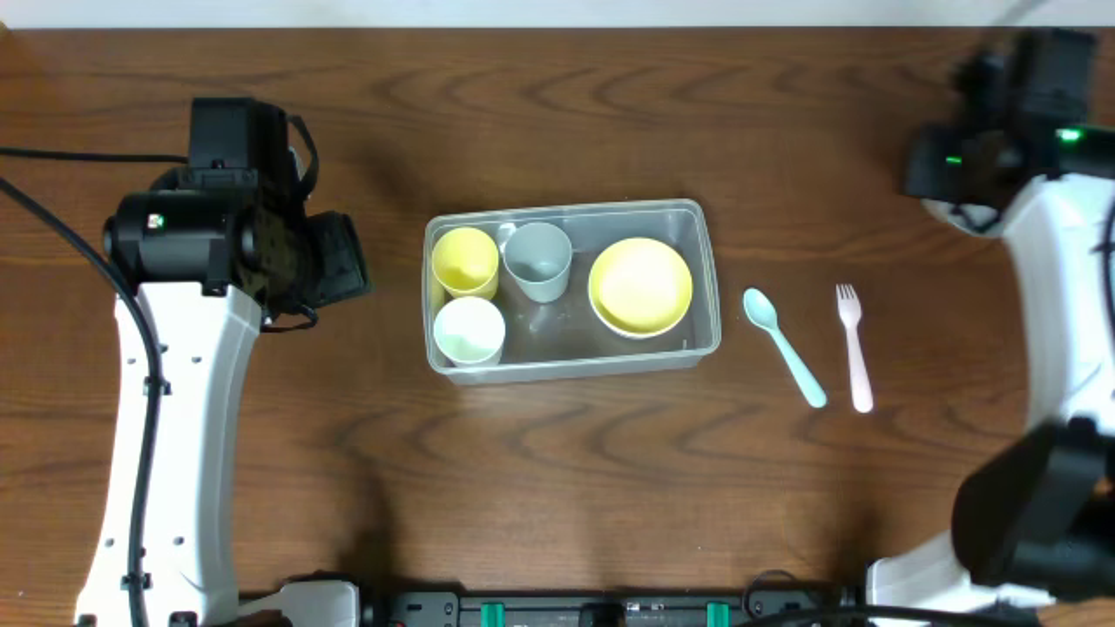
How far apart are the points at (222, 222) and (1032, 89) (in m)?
0.57
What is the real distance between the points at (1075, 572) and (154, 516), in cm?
51.1
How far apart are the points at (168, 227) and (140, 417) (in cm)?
10.6
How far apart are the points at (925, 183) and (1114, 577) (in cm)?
37.2
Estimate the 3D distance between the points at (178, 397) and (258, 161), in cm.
18.0
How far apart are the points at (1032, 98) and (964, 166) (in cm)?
8.6
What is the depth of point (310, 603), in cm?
60.0
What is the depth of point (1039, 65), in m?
0.58
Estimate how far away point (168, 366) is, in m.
0.42
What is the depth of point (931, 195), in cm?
71.8
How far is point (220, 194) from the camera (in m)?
0.45
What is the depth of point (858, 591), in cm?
70.9
